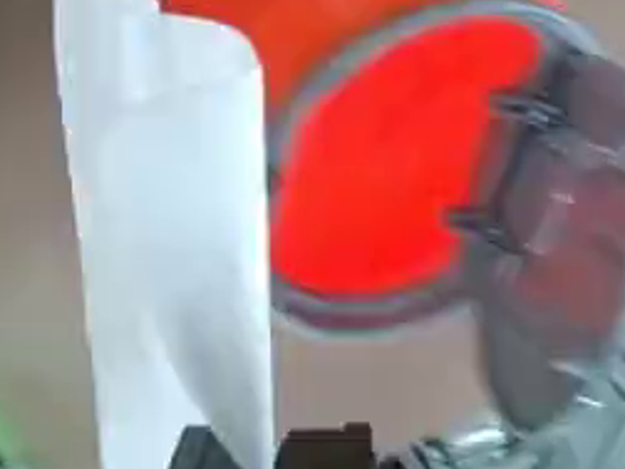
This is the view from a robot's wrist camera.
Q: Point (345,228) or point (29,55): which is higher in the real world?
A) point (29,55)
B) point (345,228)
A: B
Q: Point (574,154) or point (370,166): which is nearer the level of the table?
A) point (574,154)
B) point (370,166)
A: B
